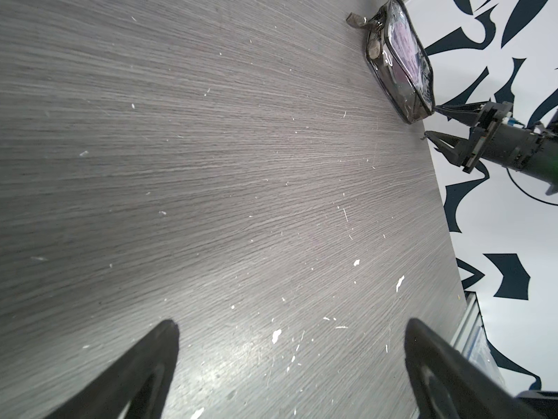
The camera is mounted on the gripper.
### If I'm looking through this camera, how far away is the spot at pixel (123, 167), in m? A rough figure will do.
0.15 m

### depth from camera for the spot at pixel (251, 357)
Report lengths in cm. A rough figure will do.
19 cm

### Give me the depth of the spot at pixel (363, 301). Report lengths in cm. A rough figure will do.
29 cm

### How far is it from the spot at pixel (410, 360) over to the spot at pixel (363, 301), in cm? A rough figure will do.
22 cm

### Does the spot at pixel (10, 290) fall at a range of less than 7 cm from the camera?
no

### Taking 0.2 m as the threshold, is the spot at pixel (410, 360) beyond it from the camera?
no

